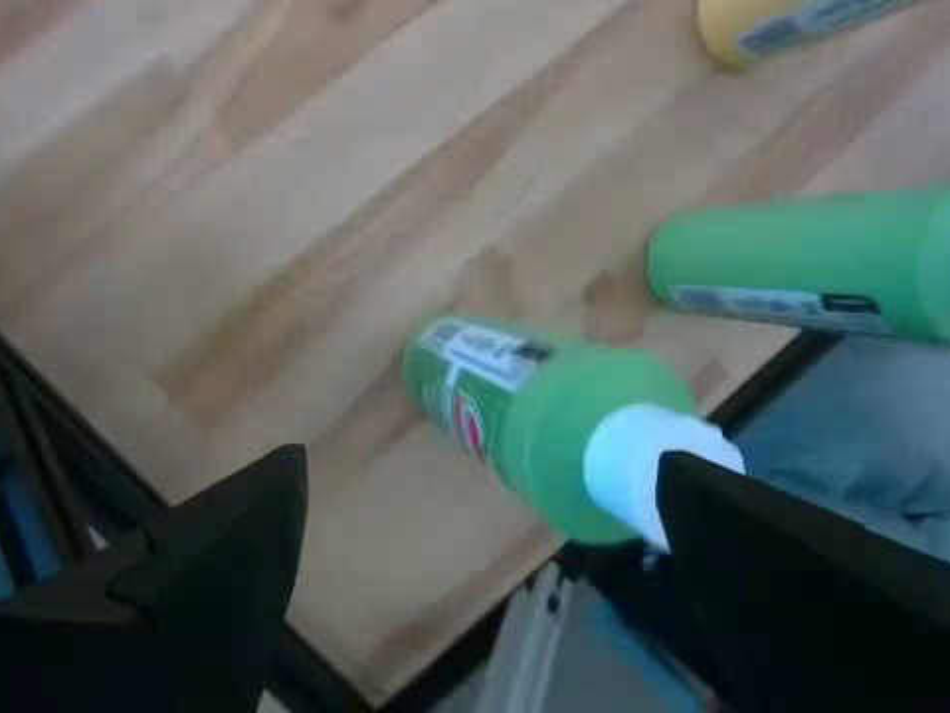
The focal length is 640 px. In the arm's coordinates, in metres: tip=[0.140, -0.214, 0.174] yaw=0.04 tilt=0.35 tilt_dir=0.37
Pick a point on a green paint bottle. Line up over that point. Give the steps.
Green paint bottle: at (551, 428)
Spot straight below the gripper: (318, 319)
Offset right in the image ≈ 0.032 m
Offset up in the image ≈ -0.006 m
Image right, in the arm's axes = (cos(yaw), sin(yaw)) = (cos(0.04), sin(0.04)) = (0.999, 0.040)
Image up, in the arm's axes = (-sin(yaw), cos(yaw)) = (-0.040, 0.999)
Move = offset right × image right + offset up × image up = 0.032 × (0.999, 0.040) + (-0.006) × (-0.040, 0.999) = (0.032, -0.005) m
New position = tip + move = (0.140, -0.214) + (0.032, -0.005) = (0.172, -0.219) m
Length of the move = √(0.032² + (-0.005)²) = 0.032 m
Lined up to begin with (within 0.02 m)? 0.032 ≥ 0.02, so no
